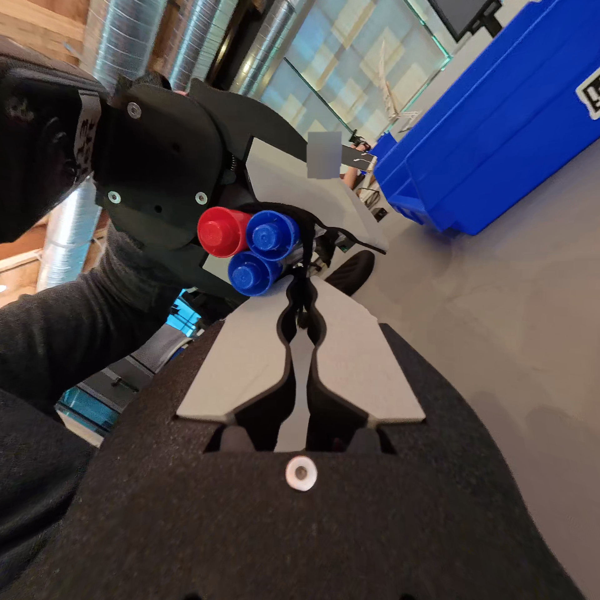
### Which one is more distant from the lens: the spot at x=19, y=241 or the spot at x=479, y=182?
the spot at x=19, y=241

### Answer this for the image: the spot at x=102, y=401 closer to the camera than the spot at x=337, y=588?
nope

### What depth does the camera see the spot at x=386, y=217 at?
56.4 cm

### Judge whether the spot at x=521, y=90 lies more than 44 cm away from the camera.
nope

